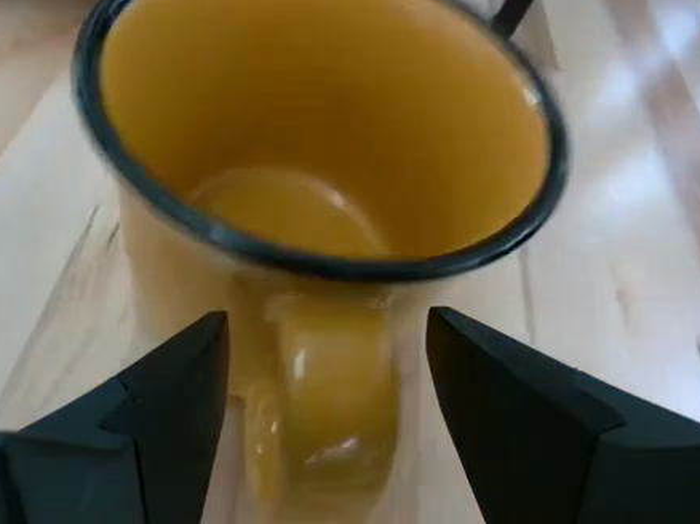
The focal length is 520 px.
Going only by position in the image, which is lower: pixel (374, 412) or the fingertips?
pixel (374, 412)
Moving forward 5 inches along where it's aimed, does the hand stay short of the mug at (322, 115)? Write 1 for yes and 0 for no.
0
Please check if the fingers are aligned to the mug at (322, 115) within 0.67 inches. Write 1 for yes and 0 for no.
0
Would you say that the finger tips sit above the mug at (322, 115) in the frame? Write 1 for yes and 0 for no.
0
